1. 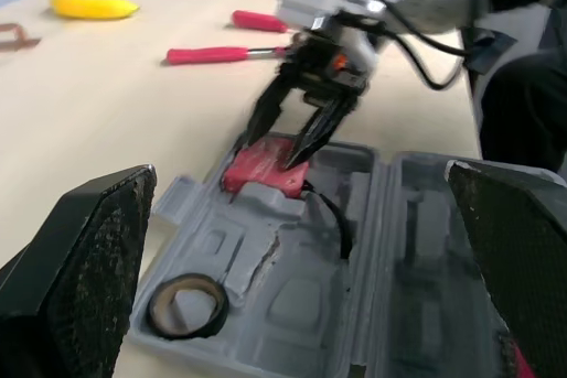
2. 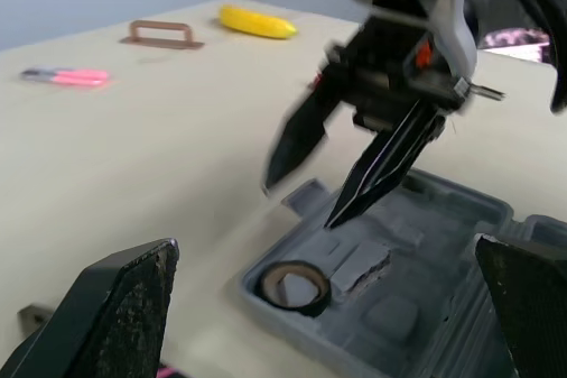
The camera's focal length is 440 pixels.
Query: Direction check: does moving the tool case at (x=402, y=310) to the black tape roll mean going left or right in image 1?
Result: Left
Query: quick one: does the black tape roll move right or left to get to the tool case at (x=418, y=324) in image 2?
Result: Right
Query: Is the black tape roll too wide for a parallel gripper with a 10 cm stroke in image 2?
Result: No
